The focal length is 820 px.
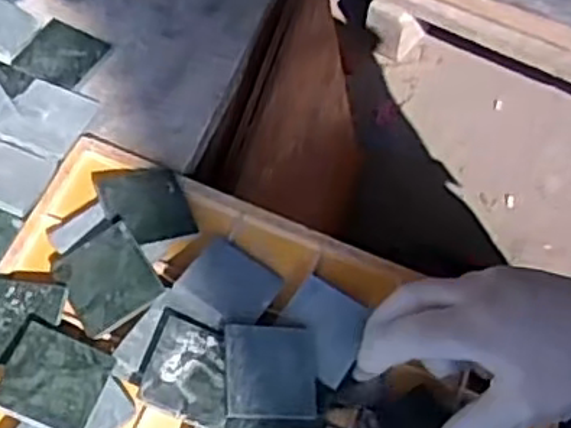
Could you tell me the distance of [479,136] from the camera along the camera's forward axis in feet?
3.85

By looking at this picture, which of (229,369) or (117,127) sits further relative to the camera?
(117,127)

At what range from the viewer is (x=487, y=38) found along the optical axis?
3.864 ft

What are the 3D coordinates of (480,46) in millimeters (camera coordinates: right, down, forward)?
(282, -239, 1215)

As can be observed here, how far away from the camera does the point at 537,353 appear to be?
14.31 inches

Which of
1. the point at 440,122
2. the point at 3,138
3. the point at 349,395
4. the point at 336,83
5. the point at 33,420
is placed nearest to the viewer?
the point at 33,420

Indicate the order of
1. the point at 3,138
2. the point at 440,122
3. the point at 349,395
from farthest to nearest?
1. the point at 440,122
2. the point at 3,138
3. the point at 349,395

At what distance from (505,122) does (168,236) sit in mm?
818

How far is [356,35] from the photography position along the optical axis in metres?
1.26

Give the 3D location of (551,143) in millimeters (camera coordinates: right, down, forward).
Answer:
(368, -95, 1151)

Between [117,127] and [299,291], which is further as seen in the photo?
[117,127]

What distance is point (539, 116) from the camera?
1181 millimetres

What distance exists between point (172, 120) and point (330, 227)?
486 millimetres

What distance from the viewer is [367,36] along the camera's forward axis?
1.26 meters

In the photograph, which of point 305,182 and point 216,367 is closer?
point 216,367

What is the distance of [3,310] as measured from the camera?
17.23 inches

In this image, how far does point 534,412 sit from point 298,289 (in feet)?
0.51

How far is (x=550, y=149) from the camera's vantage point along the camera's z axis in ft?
3.76

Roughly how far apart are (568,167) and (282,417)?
0.82 metres

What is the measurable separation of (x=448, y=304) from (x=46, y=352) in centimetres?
20.5

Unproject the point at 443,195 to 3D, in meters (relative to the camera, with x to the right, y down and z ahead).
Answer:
(0.211, -0.023, 1.108)

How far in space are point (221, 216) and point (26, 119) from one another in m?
0.14

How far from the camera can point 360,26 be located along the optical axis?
1259mm
